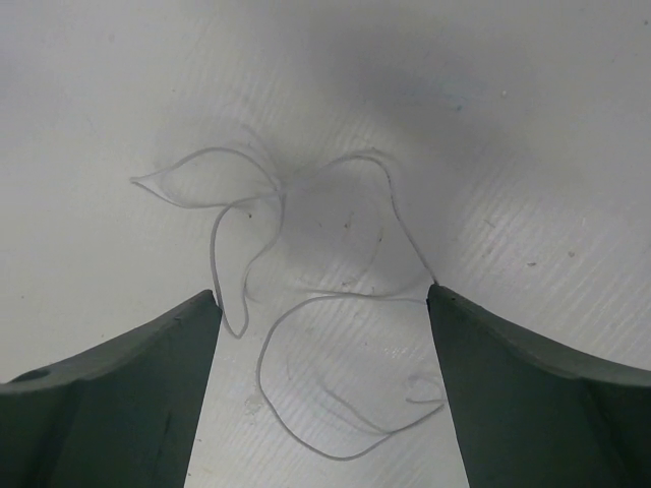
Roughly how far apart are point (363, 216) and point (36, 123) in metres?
0.171

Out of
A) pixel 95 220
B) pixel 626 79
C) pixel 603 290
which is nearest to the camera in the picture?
pixel 626 79

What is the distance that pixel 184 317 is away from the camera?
0.114 metres

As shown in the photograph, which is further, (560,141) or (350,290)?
(350,290)

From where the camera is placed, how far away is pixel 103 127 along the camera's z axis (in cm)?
19.3

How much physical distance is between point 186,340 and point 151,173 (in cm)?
11.3

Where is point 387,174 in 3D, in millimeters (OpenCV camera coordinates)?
(27, -34, 178)

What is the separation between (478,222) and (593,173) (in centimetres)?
5.0

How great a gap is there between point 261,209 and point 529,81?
0.128 m

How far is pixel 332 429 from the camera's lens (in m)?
0.220

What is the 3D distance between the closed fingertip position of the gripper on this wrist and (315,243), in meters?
0.048

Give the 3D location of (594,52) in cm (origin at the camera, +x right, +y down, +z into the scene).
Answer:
(10.5, -7.7, 15.3)

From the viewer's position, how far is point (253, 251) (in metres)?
0.199

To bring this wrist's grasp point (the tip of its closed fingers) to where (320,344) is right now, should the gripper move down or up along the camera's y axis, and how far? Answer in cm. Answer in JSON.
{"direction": "down", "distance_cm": 3.2}

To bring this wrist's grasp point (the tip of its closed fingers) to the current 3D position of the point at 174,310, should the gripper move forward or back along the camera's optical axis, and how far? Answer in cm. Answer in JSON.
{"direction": "back", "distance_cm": 3.2}

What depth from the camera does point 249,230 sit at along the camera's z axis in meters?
0.196

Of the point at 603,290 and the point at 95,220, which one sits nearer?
the point at 603,290

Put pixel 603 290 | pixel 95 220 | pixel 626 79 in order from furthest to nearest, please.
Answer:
pixel 95 220 → pixel 603 290 → pixel 626 79

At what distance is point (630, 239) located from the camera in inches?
6.67

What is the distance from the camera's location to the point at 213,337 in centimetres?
14.1

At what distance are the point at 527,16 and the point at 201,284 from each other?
0.189m

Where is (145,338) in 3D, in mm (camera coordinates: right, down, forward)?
(-45, 22, 97)

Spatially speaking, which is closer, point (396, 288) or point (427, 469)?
point (396, 288)

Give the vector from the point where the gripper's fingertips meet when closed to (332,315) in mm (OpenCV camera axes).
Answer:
(4, 16, 52)

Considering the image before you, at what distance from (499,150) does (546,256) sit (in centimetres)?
5.2

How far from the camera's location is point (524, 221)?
17.4 centimetres

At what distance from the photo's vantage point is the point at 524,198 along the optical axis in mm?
172
